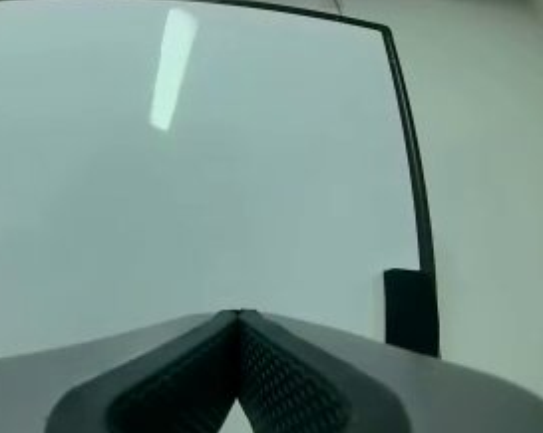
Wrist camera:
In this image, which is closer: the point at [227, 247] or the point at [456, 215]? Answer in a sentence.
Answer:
Between the point at [227, 247] and the point at [456, 215], the lens is nearest to the point at [227, 247].
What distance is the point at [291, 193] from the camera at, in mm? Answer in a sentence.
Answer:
The point at [291, 193] appears at a camera distance of 363 millimetres.
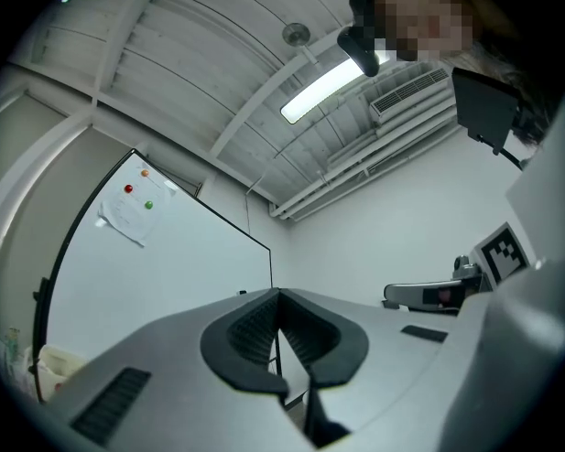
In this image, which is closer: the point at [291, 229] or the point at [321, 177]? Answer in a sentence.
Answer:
Between the point at [291, 229] and the point at [321, 177], the lens is nearest to the point at [321, 177].
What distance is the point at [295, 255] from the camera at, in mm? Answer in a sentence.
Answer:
The point at [295, 255] appears at a camera distance of 2185 millimetres.
